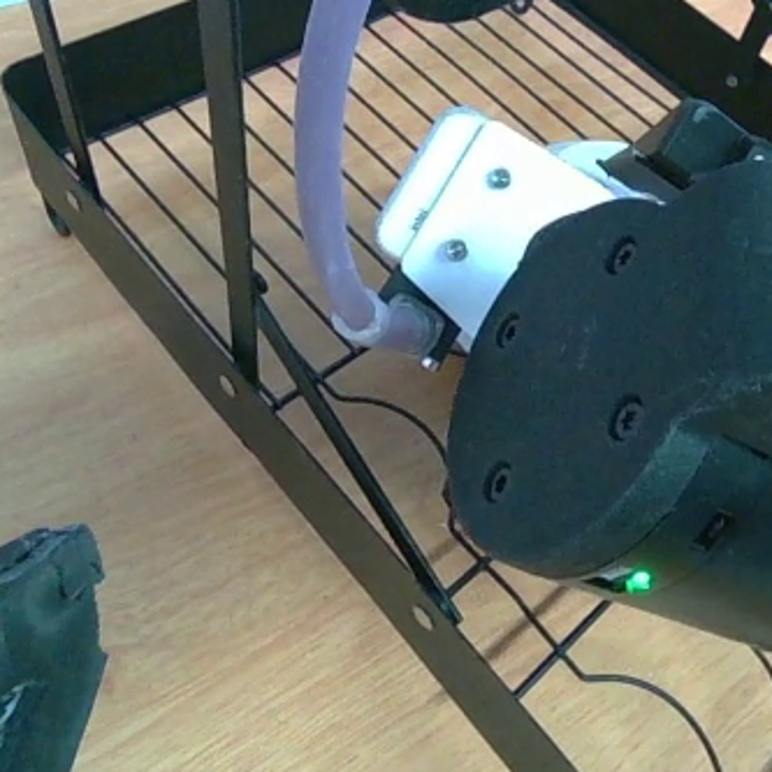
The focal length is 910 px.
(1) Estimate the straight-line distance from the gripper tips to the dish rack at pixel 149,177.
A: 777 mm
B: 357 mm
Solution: B
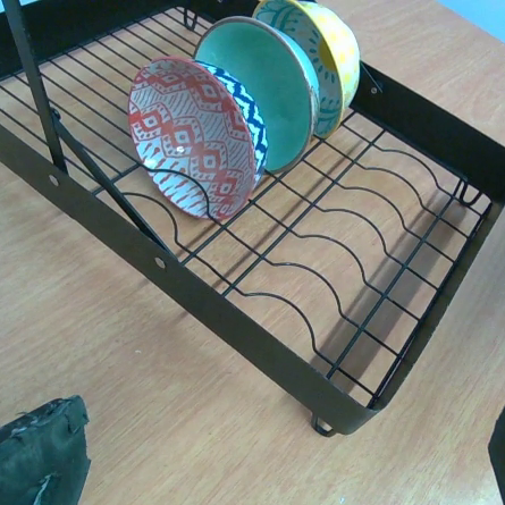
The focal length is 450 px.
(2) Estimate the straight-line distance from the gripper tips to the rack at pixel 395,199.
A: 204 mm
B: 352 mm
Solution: B
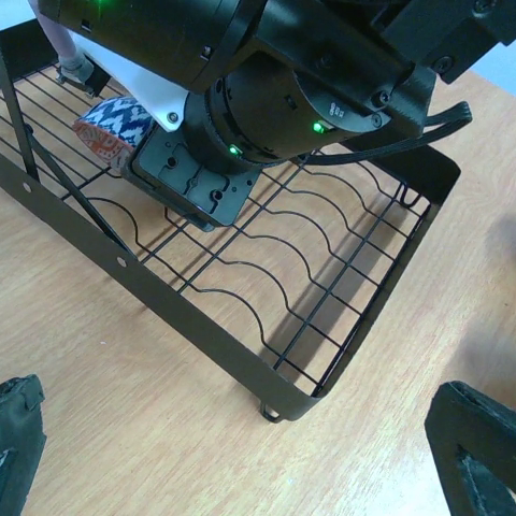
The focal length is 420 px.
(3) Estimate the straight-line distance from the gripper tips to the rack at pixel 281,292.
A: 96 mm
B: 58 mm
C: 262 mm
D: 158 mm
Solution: C
